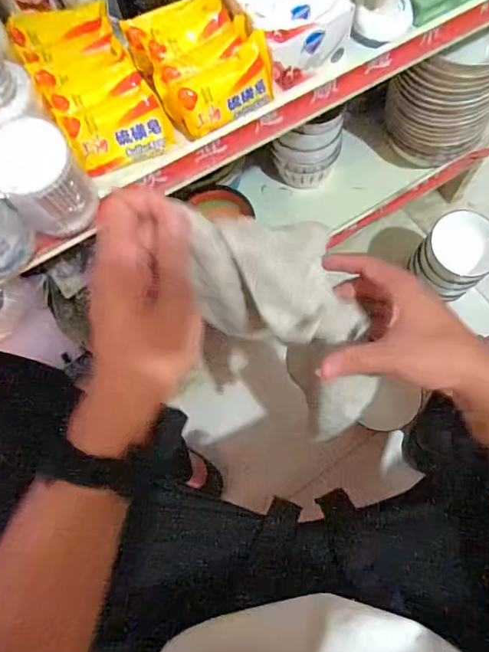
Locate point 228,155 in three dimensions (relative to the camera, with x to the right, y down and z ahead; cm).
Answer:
(-1.5, -18.3, 50.2)

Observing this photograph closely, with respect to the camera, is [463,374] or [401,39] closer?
[463,374]

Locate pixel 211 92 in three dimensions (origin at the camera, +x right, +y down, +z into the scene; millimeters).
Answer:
(-29, -220, 445)

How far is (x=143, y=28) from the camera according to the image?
1.539 feet

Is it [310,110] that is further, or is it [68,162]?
[310,110]

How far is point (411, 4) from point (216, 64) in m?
0.237

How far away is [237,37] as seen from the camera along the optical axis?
0.460m

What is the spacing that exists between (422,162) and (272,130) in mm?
442

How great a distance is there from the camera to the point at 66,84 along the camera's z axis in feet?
1.525

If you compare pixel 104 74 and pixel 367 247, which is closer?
pixel 104 74

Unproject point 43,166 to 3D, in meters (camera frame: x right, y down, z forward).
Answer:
(-0.157, -0.125, 0.380)

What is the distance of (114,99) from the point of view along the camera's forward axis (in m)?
0.456

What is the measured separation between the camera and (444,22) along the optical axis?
0.521m

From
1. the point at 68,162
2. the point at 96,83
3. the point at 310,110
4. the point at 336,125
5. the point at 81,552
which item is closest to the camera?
the point at 81,552

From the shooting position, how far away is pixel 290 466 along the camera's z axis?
867 millimetres

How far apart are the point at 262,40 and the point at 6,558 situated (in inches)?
18.73

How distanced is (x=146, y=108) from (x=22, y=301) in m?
0.353

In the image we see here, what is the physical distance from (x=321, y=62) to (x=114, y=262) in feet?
1.173

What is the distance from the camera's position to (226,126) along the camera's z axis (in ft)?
1.560

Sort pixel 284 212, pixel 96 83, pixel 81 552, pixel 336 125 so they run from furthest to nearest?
pixel 284 212 → pixel 336 125 → pixel 96 83 → pixel 81 552

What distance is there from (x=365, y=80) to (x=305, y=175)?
0.298 meters

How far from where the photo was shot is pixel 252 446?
2.885 feet

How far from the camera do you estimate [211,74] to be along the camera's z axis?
1.449 feet
